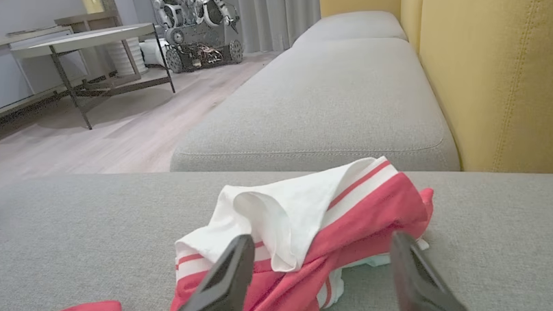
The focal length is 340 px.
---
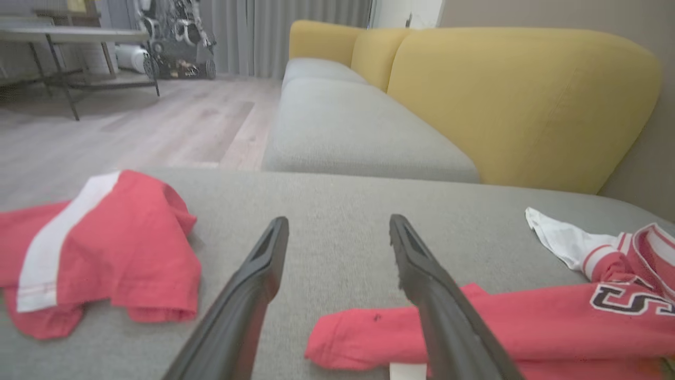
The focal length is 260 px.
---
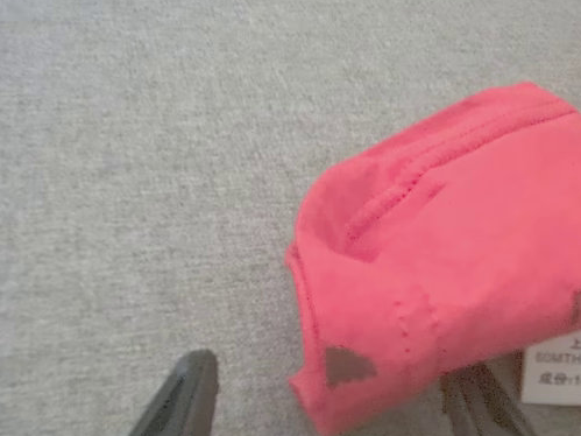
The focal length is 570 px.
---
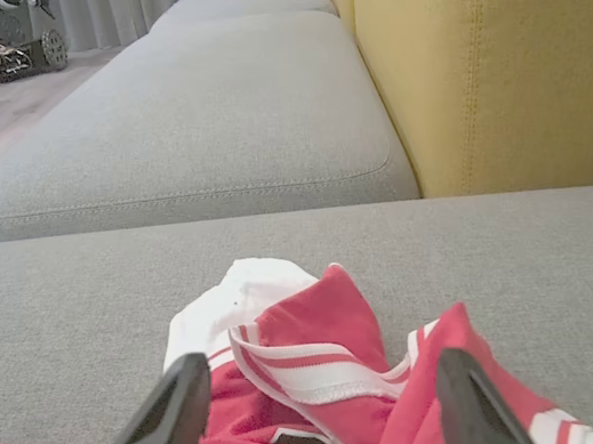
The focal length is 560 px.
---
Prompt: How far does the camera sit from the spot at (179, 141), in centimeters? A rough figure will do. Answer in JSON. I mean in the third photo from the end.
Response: {"value_cm": 136}

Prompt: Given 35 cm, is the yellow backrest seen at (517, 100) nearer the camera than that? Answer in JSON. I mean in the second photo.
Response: {"value": false}

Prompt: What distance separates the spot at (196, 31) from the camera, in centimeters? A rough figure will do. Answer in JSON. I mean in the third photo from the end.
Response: {"value_cm": 266}

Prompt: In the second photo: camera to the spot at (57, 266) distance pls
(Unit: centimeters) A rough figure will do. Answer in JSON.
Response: {"value_cm": 18}

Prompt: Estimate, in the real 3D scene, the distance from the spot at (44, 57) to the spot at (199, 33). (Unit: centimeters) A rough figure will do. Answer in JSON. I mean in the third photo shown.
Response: {"value_cm": 5}

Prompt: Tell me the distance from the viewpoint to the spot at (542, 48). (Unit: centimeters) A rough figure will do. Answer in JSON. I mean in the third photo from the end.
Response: {"value_cm": 58}

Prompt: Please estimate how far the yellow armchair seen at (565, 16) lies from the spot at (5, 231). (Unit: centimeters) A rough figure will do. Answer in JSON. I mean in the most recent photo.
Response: {"value_cm": 59}

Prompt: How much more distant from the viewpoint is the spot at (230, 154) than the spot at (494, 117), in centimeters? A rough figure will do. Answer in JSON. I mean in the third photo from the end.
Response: {"value_cm": 62}

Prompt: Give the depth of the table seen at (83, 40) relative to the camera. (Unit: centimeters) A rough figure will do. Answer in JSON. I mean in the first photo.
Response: {"value_cm": 202}

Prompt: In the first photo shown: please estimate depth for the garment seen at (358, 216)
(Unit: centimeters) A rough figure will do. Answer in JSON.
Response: {"value_cm": 21}

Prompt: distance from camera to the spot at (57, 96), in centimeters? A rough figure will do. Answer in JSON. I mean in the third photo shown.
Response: {"value_cm": 16}

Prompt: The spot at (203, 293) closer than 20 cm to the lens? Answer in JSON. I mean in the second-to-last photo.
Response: {"value": true}

